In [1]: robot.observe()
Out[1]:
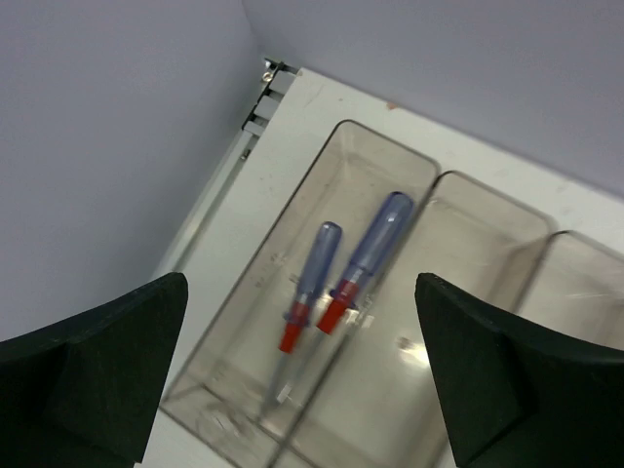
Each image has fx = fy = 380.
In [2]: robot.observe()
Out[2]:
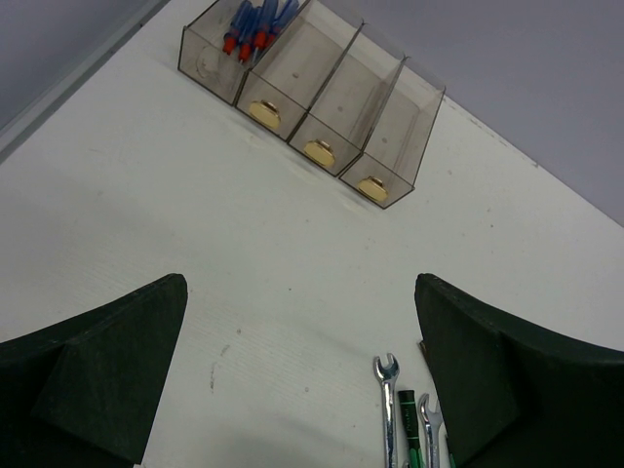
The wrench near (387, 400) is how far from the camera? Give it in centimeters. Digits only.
41.8
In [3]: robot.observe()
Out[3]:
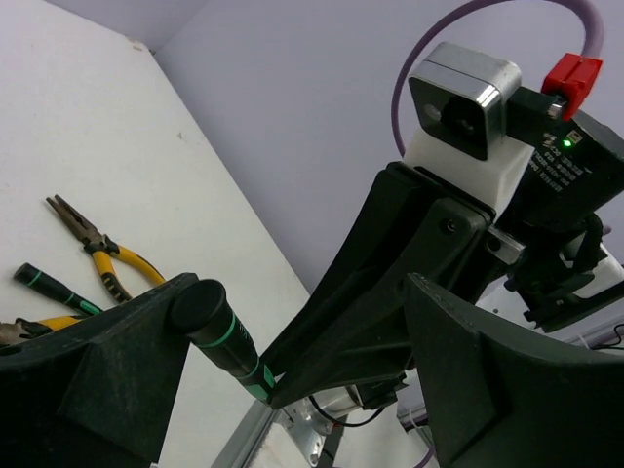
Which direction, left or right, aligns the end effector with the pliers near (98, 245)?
left
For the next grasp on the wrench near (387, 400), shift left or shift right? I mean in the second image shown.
right
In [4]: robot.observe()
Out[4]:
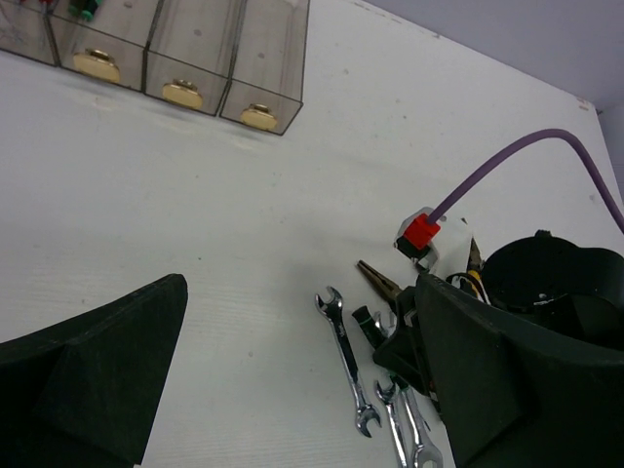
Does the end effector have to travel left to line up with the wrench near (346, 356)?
no
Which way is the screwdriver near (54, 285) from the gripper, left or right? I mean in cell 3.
left
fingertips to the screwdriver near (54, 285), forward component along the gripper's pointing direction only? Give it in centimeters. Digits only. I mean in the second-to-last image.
10.6
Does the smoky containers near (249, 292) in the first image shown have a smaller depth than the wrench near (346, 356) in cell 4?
yes
